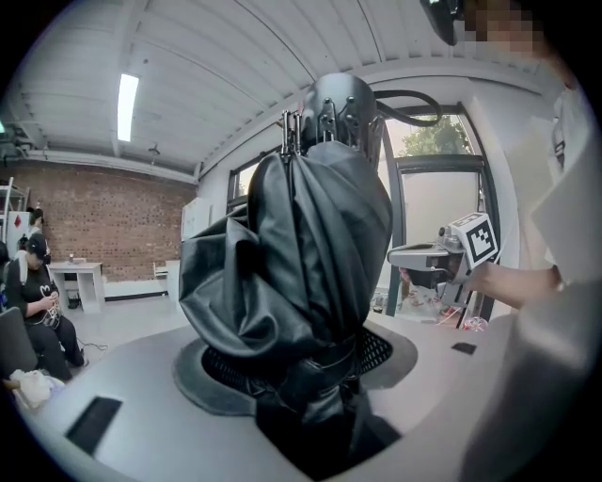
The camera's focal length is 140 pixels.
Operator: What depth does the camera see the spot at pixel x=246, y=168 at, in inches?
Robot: Around 95.4 in.
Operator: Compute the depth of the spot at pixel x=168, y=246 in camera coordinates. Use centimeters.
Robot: I'd estimate 244.7 cm.
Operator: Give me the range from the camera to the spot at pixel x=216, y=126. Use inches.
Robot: It's 65.2 in away.
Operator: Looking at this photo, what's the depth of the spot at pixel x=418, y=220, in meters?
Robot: Close to 1.089 m.
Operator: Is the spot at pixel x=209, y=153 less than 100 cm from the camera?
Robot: no
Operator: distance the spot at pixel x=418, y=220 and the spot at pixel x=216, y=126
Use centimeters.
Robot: Just about 290.6 cm.
